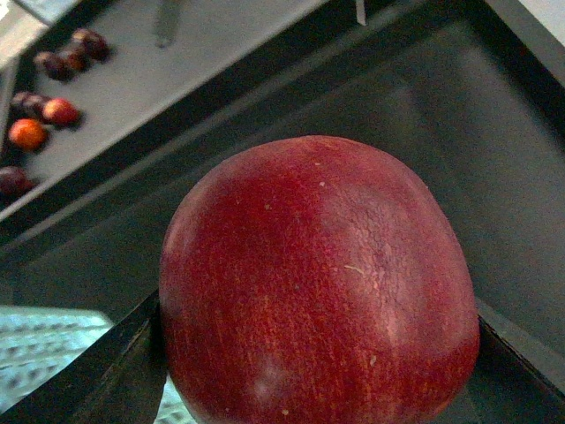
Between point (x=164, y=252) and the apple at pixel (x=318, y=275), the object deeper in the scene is point (x=164, y=252).
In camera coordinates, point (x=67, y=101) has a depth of 97.8 cm.
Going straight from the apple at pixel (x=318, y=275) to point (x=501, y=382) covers 5.0 cm.
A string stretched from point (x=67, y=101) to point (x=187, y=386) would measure 113.8 cm.
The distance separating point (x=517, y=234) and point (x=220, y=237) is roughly 43.5 cm.
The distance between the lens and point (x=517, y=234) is 39.9 cm.
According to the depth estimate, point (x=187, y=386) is 7.1 cm from the camera.
